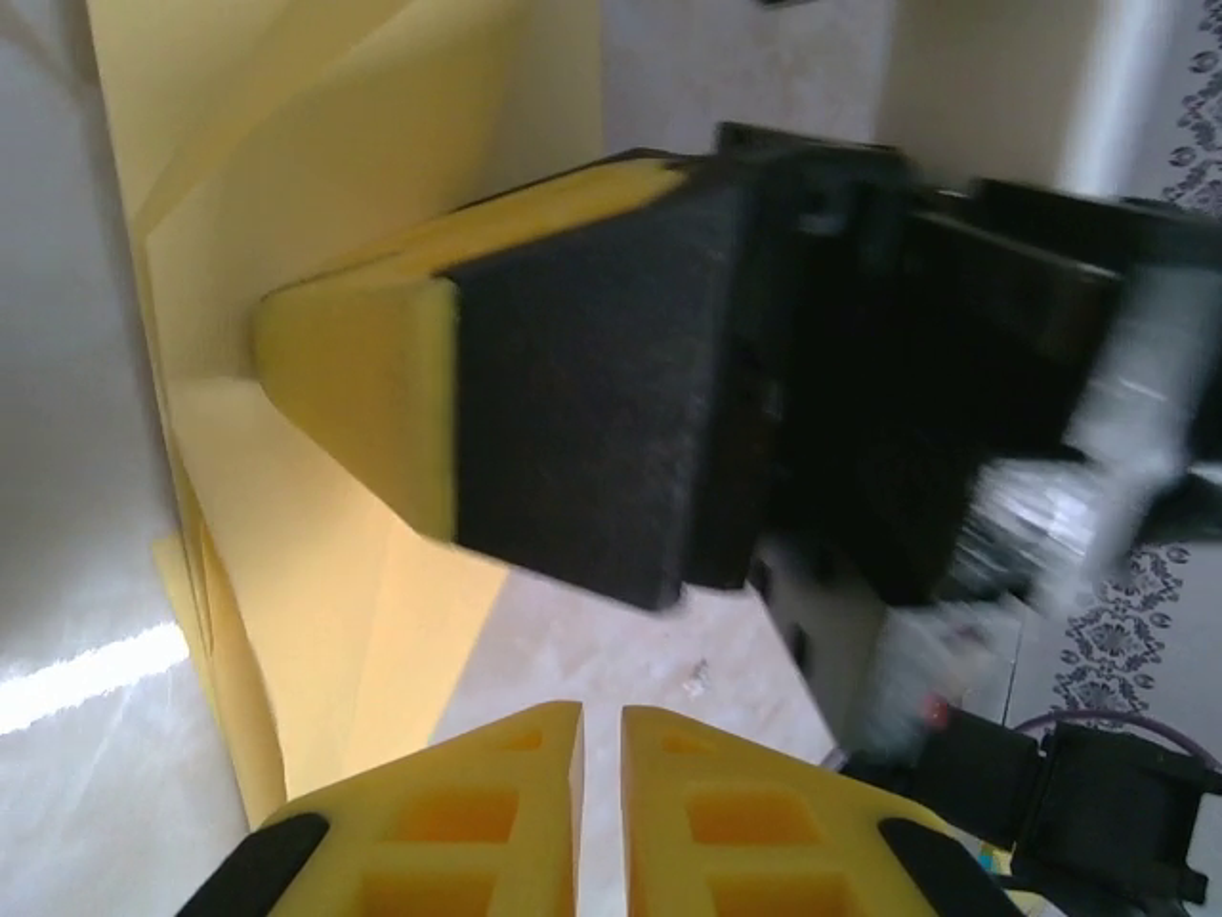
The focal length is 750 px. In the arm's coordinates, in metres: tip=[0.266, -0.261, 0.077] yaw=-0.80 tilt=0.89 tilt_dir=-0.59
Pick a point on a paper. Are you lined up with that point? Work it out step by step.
Paper: at (291, 132)
Where the gripper would land, going straight down: (332, 595)
Error right in the image ≈ 0.000 m
Error up in the image ≈ 0.075 m
Image right, in the arm's axes = (cos(yaw), sin(yaw)) = (cos(-0.80), sin(-0.80)) = (0.697, -0.717)
Image up, in the arm's axes = (-sin(yaw), cos(yaw)) = (0.717, 0.697)
Move = error right · image right + error up · image up = 0.000 · (0.697, -0.717) + 0.075 · (0.717, 0.697) = (0.054, 0.052) m
Goal = tip + move = (0.266, -0.261) + (0.054, 0.052) = (0.320, -0.209) m
Length of the move = √(0.054² + 0.052²) = 0.075 m
Lined up (within 0.02 m)? 0.075 ≥ 0.02, so no
